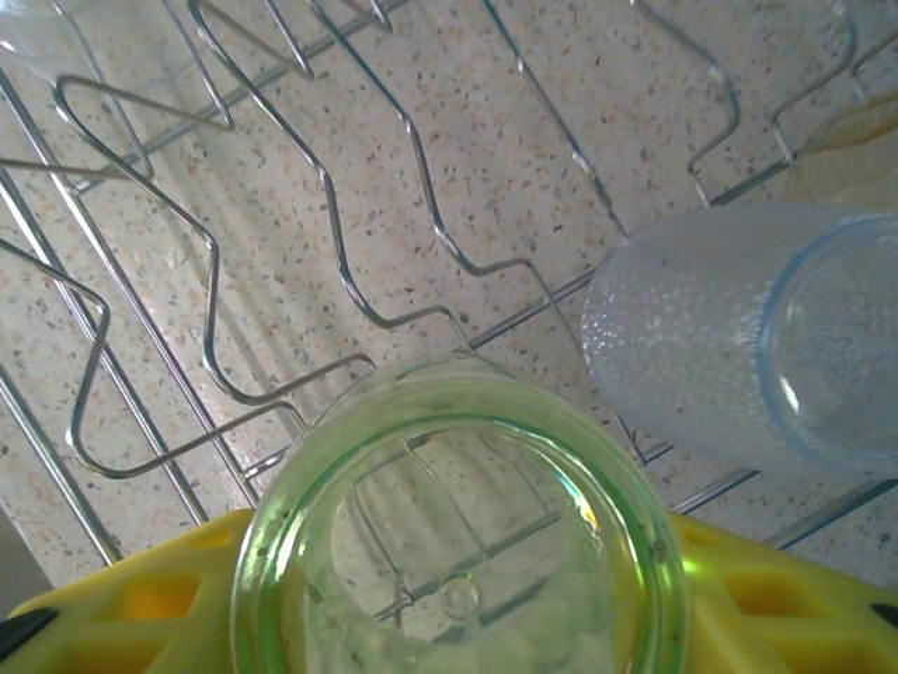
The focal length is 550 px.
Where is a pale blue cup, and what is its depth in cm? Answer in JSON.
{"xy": [702, 353], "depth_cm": 11.3}
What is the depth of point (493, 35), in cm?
20.2
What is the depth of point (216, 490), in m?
0.207
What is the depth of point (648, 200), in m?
0.204
